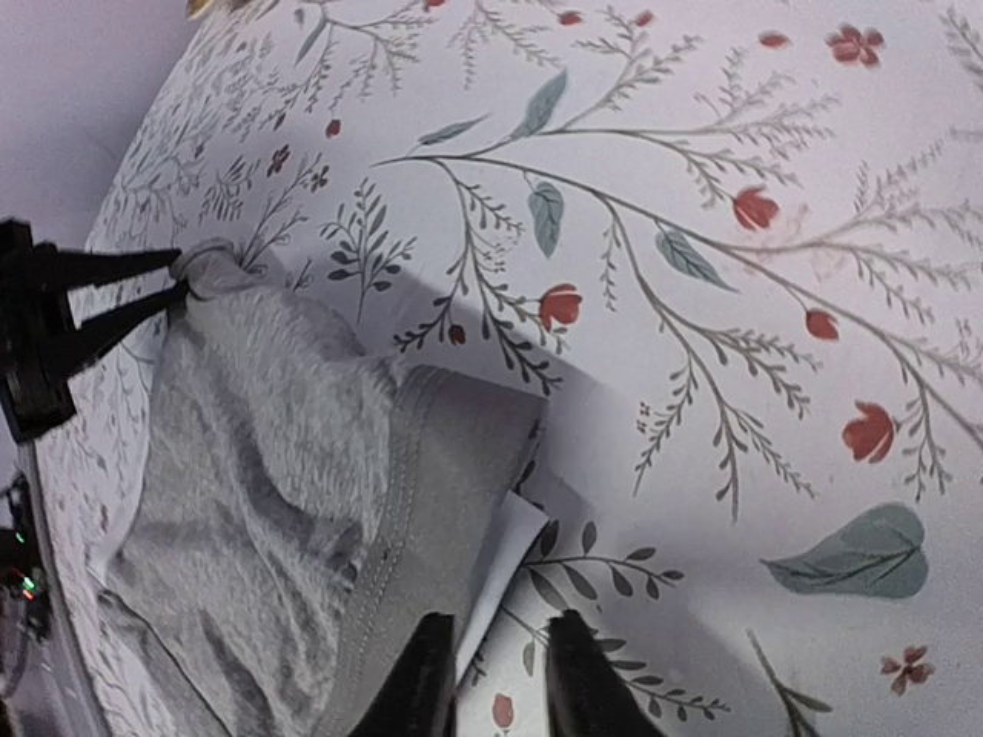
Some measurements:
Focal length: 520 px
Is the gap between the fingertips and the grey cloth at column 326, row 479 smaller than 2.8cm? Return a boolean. False
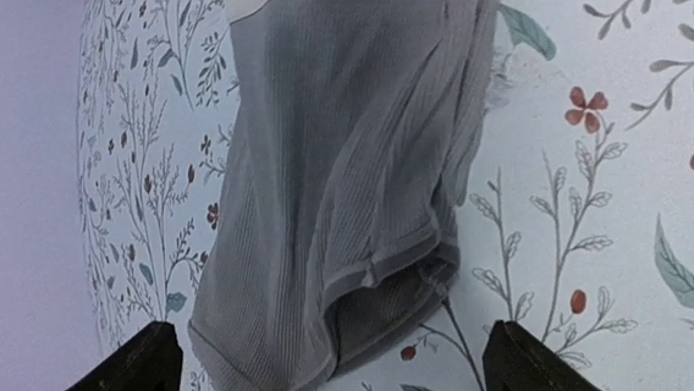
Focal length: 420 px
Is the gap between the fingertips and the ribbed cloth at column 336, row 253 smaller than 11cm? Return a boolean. True
